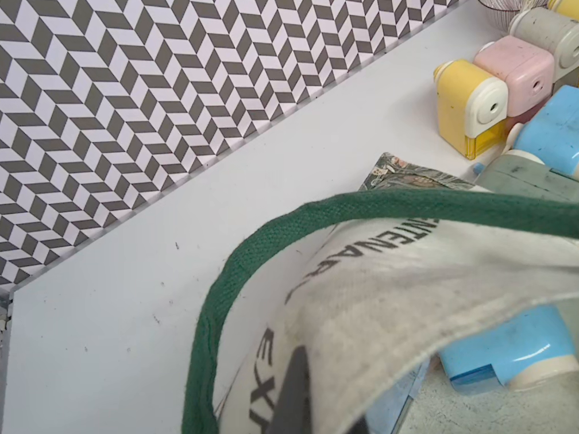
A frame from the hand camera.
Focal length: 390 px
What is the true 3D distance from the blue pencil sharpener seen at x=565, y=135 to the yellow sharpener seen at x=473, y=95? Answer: 0.090 meters
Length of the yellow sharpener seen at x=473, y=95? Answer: 0.105 meters
